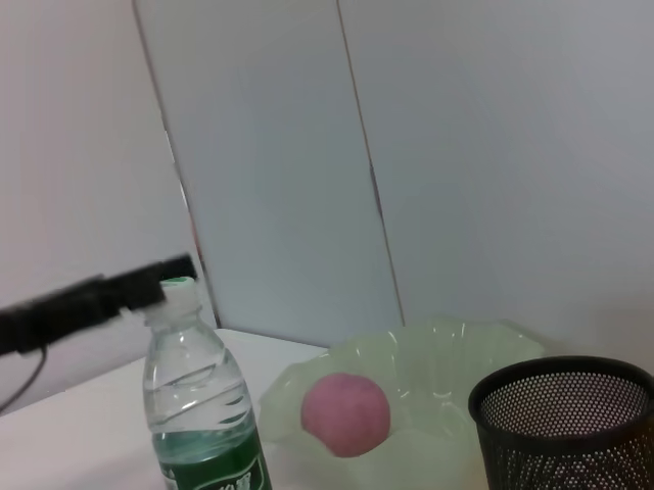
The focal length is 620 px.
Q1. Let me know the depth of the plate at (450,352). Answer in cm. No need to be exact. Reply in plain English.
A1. 53 cm from the camera.

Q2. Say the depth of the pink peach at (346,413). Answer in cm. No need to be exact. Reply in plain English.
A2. It's roughly 44 cm from the lens.

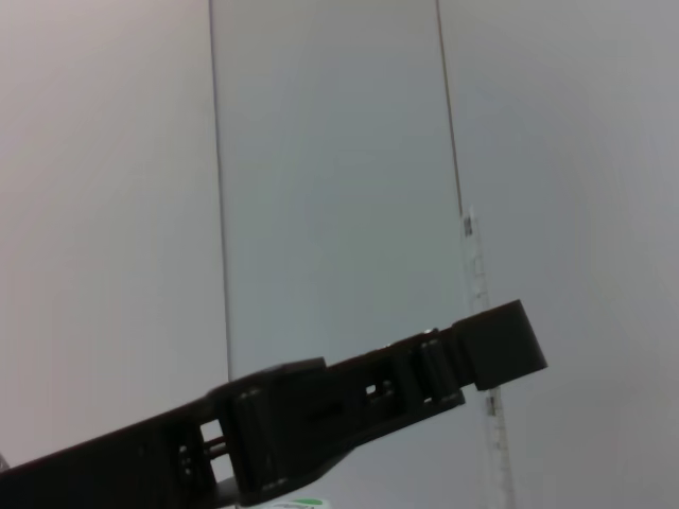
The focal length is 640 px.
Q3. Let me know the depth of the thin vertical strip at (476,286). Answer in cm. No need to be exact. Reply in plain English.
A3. 54 cm from the camera.

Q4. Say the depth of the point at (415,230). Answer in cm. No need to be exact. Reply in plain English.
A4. It's roughly 60 cm from the lens.

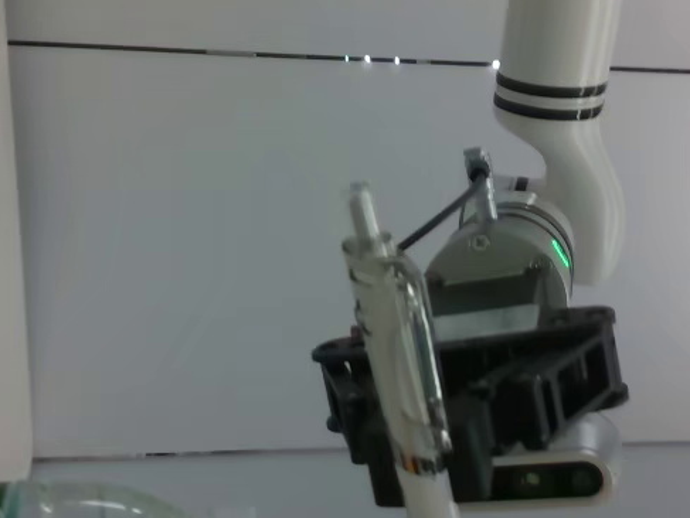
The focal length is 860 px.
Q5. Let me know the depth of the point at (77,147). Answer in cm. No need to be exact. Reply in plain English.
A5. 78 cm from the camera.

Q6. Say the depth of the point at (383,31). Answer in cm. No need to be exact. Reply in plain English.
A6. It's roughly 79 cm from the lens.

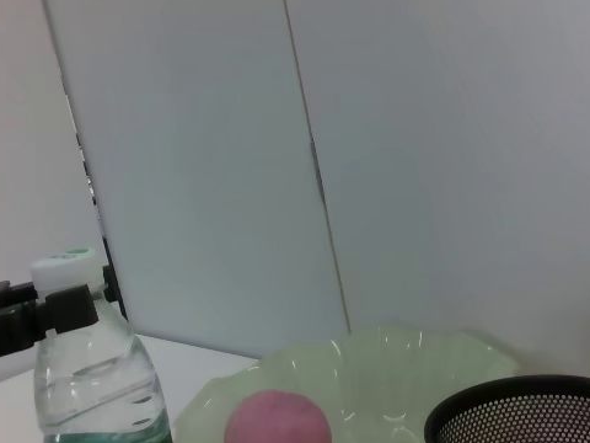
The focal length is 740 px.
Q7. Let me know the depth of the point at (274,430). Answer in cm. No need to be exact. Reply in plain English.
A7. 44 cm from the camera.

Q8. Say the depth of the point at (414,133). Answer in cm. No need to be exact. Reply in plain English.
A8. It's roughly 51 cm from the lens.

